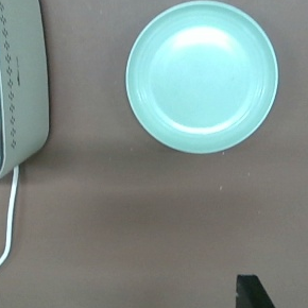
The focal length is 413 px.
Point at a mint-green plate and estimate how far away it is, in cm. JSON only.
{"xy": [200, 76], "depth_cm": 56.1}
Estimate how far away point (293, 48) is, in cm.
55.1
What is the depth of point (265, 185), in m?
0.588
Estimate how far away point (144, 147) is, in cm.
59.2
